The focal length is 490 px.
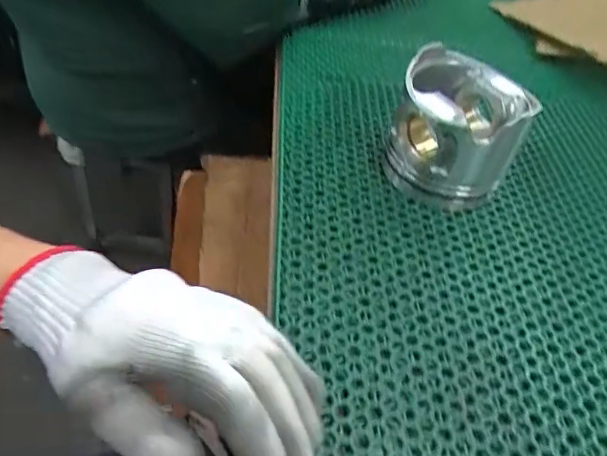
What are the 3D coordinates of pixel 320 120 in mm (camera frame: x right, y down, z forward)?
(18, -111, 510)

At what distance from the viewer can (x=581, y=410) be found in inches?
12.81

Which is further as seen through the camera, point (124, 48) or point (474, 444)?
point (124, 48)

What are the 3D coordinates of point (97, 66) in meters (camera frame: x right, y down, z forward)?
(-0.284, -0.222, 0.682)

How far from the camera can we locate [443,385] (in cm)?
32.8

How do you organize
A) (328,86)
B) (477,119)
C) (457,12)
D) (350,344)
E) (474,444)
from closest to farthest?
(474,444) → (350,344) → (477,119) → (328,86) → (457,12)

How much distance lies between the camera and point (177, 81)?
735 millimetres

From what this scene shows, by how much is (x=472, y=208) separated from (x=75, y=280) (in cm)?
33.6

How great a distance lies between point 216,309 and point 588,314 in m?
0.300

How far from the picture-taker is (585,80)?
0.633m

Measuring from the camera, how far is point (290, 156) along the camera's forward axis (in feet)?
1.542

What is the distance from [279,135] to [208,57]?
0.953 feet

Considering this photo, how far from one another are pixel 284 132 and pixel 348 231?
0.462 feet

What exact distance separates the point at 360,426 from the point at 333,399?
2.3 cm

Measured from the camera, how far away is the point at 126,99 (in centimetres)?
74.2

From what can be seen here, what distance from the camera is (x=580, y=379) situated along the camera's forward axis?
0.341m

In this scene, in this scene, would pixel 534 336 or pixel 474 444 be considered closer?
pixel 474 444

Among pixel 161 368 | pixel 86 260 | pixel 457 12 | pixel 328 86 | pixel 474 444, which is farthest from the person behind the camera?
pixel 457 12

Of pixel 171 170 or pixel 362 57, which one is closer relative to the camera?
pixel 362 57

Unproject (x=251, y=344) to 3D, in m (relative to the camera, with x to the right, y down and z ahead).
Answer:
(-0.024, 0.055, 0.233)

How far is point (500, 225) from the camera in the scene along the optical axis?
437 millimetres

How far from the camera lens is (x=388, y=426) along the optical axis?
1.001ft

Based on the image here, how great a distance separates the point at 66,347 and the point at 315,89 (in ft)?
1.377
